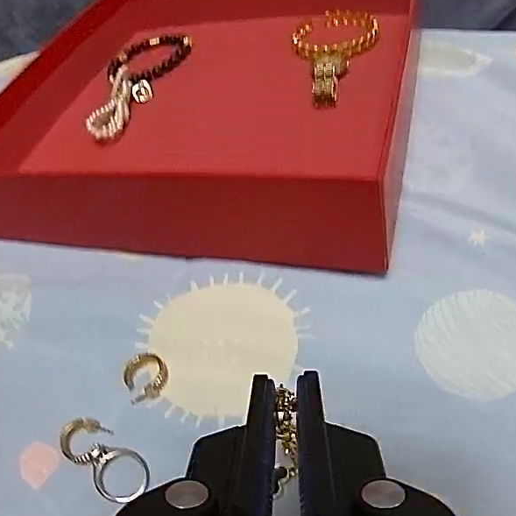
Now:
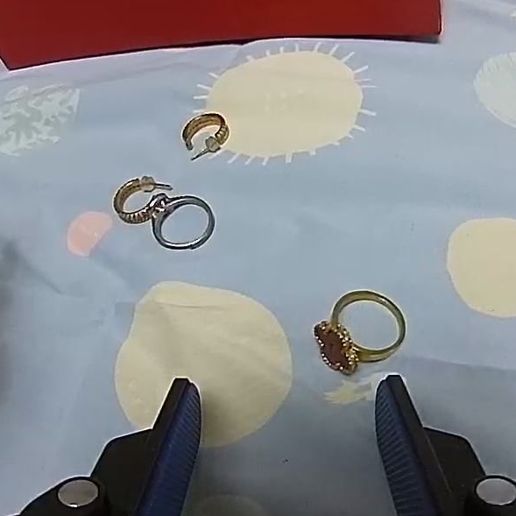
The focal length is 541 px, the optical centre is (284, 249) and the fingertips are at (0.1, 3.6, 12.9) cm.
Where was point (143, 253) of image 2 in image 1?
[85, 499]
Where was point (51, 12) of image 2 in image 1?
[5, 199]
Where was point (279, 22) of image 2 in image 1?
[227, 245]
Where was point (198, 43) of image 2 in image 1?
[148, 252]
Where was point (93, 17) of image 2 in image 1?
[46, 212]
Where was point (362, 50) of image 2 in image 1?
[305, 287]
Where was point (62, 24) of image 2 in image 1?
[17, 211]
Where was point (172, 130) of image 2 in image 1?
[114, 366]
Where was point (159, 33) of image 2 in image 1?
[111, 237]
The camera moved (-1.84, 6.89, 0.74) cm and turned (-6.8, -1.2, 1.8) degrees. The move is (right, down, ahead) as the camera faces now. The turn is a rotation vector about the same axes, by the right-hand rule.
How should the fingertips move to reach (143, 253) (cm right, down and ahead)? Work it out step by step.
In image 1: (85, 499)
Lens distortion: too large to triangulate
Depth ≈ 17.1 cm
Right of the camera = (x - centre x) · depth / focal length = (143 - 284) · 17.1 / 541 = -4.5 cm
Down from the camera = (y - centre y) · depth / focal length = (253 - 249) · 17.1 / 541 = 0.1 cm
From the fingertips = (right, down, depth) - fingertips = (-4.5, 0.1, 17.1) - (0.1, 3.6, 12.9) = (-4.6, -3.5, 4.2) cm
Between the fingers? no
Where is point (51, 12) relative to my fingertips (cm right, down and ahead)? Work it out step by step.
In image 1: (5, 199)
Lens distortion: too large to triangulate
Depth ≈ 22.9 cm
Right of the camera ≈ -11.4 cm
Down from the camera ≈ -11.6 cm
From the fingertips = (right, down, depth) - fingertips = (-11.4, -11.6, 22.9) - (0.1, 3.6, 12.9) = (-11.5, -15.2, 10.0) cm
Between the fingers? no
